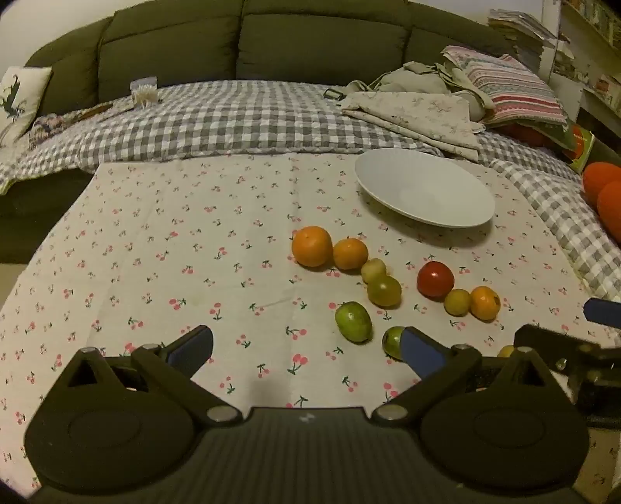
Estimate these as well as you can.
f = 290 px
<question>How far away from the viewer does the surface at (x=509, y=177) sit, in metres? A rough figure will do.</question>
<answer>In this image, the depth of the surface at (x=509, y=177) is roughly 0.44 m.</answer>
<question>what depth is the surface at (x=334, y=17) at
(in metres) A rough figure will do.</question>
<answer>Measured from the camera, the surface at (x=334, y=17) is 0.72 m away.</answer>
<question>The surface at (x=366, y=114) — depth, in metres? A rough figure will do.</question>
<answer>From the viewpoint of this photo, the surface at (x=366, y=114) is 0.51 m away.</answer>
